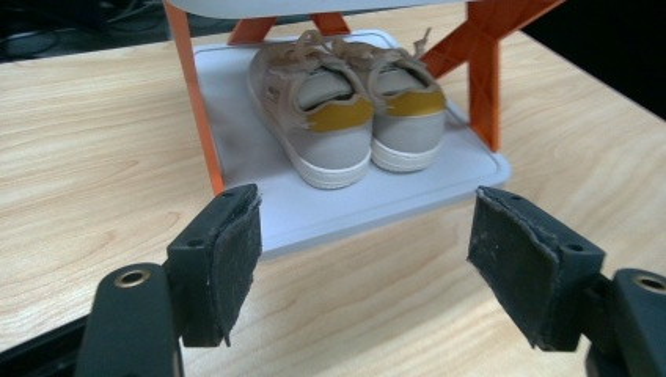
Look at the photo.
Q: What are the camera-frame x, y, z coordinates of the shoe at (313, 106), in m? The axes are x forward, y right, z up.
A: (0.235, -0.014, 0.057)
